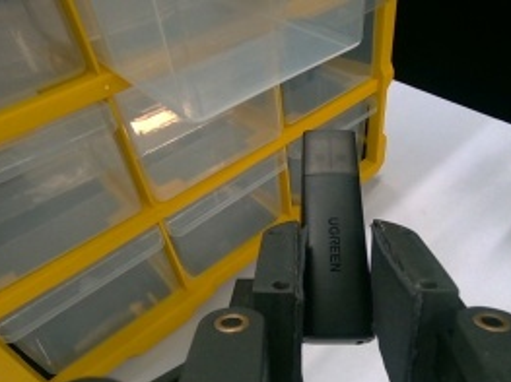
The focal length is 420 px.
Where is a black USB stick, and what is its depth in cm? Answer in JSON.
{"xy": [335, 270], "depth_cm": 9.3}
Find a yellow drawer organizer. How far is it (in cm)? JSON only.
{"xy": [96, 121], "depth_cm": 22.7}
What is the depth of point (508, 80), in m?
1.249
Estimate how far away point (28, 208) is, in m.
0.230
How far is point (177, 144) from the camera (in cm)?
27.5
